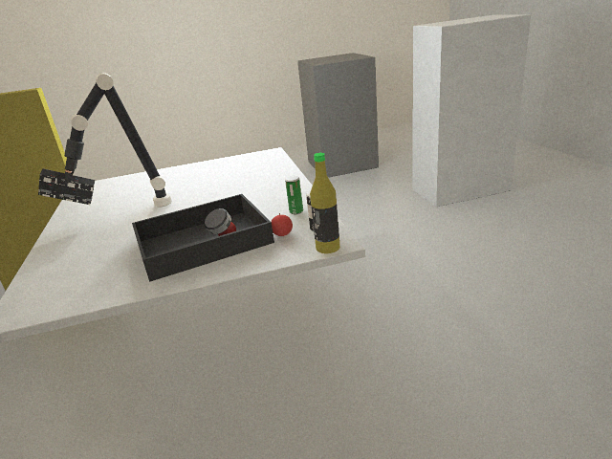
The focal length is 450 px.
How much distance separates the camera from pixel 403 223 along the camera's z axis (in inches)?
112.57

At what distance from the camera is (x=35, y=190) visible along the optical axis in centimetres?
209.3

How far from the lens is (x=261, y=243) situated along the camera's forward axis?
143.0 cm

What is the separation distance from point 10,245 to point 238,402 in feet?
4.580

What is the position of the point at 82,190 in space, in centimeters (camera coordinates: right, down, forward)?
(-84.0, -14.6, 167.5)

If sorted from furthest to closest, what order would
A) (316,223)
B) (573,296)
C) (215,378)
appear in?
(573,296) > (215,378) > (316,223)

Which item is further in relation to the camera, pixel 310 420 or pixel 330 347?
pixel 330 347

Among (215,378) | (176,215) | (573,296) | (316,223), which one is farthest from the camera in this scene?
(573,296)

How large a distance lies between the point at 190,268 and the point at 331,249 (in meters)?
0.431

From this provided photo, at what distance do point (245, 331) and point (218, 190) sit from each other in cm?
66.2

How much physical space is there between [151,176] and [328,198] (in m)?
0.857

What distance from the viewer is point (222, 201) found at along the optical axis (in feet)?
5.351

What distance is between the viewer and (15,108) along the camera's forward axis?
193.3 centimetres

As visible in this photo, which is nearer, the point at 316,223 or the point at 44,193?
the point at 316,223

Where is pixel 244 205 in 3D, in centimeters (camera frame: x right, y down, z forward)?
(-22.8, -9.0, 164.4)

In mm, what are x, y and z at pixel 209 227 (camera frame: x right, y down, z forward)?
(-308, -8, 1427)

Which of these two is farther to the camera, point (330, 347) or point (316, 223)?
point (330, 347)

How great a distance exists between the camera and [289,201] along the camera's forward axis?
1.608 meters

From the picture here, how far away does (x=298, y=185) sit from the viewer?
1.581m

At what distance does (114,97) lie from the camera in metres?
1.615

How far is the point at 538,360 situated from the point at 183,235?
1428 mm

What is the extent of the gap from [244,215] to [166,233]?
11.16 inches

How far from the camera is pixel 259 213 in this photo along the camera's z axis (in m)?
1.484
